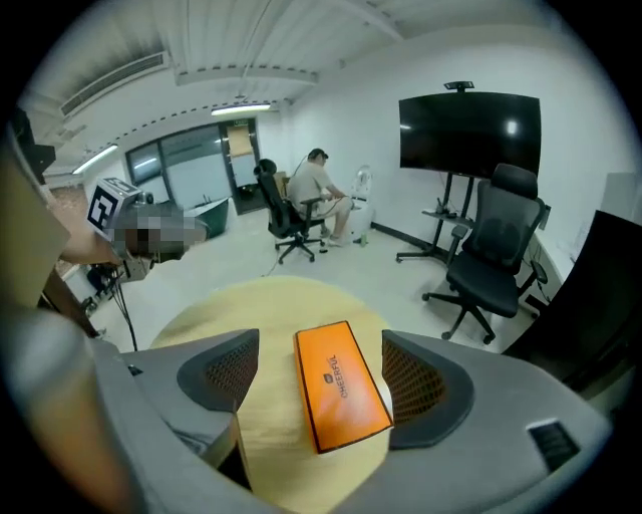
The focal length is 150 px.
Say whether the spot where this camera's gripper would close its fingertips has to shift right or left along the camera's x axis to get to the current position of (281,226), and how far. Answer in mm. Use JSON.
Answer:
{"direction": "left", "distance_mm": 452}

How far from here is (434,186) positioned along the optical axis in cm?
215.5

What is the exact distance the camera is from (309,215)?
2.29 metres

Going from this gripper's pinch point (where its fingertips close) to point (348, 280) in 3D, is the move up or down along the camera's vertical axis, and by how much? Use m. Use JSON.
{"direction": "down", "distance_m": 0.305}

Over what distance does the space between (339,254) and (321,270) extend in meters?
0.55

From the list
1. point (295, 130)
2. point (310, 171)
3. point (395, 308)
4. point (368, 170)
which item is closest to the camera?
point (395, 308)

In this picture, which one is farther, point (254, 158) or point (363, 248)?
point (254, 158)

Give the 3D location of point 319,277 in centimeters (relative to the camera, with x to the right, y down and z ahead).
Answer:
(10.6, 32.6, 221.7)

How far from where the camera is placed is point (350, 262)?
2.46m

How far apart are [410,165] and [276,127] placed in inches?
243.09

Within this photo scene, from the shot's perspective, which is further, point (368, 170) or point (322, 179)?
point (368, 170)

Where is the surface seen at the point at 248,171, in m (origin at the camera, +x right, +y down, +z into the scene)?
(-2.714, -3.589, 5.711)

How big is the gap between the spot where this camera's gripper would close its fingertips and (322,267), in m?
2.33

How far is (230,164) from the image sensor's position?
17.076 feet

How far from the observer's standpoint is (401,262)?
2.34m

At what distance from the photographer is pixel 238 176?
5.57m

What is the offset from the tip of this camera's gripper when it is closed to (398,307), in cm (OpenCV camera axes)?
(102.8, 56.4, 149.5)

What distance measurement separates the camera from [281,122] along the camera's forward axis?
534.2 cm

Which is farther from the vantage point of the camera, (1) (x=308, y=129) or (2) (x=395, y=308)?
(1) (x=308, y=129)

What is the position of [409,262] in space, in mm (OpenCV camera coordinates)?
(1643, 118, 2301)

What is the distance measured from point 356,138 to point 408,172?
1.62m

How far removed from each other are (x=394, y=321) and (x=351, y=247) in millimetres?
1677

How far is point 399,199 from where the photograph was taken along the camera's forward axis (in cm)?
283.5

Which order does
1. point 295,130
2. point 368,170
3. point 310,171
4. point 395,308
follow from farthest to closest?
point 295,130 > point 368,170 > point 310,171 > point 395,308

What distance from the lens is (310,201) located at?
2.19 meters

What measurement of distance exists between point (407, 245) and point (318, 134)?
4.23m

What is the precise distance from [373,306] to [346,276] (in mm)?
632
